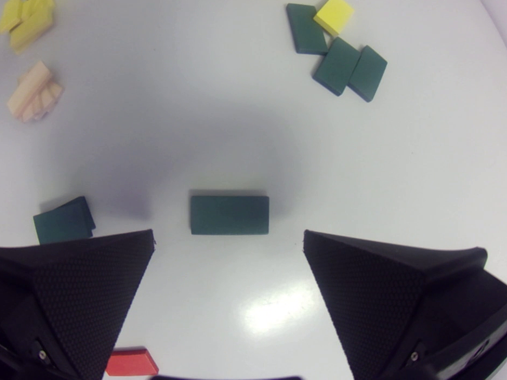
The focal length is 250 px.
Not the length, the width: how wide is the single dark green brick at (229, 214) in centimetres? approximately 2.1 centimeters
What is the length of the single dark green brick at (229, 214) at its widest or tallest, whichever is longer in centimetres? approximately 4.2 centimeters
